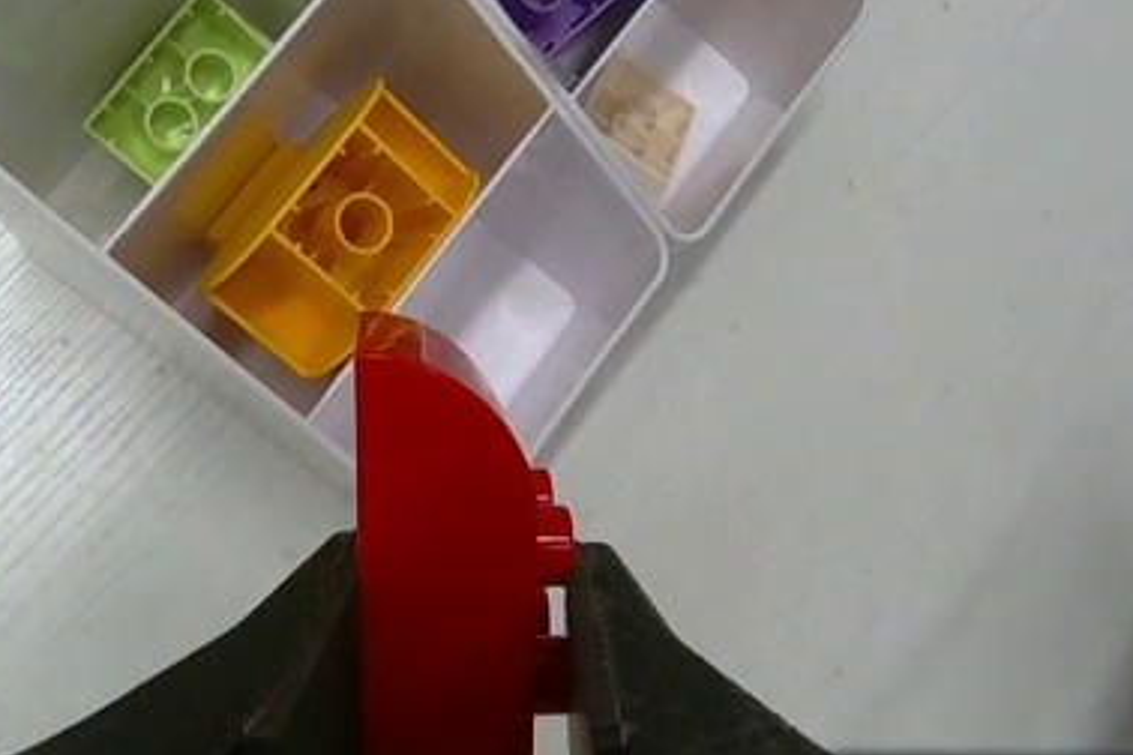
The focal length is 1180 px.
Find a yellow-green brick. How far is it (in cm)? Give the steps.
Location: (184, 76)
Edges: (117, 155), (237, 14)
Span in pixels = √((237 - 117)² + (155 - 14)²) = 185 px
Physical span ≈ 4.7 cm
Distance = focal length × physical span / span in pixels = 1180 × 4.7 / 185 = 30.0 cm
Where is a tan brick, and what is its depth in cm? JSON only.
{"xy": [639, 121], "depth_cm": 34.8}
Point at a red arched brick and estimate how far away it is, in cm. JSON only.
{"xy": [448, 609], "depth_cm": 12.7}
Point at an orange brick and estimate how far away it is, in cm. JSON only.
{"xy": [343, 226], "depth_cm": 25.7}
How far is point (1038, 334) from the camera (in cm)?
40.4
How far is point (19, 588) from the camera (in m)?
0.318
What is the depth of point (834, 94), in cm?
39.2
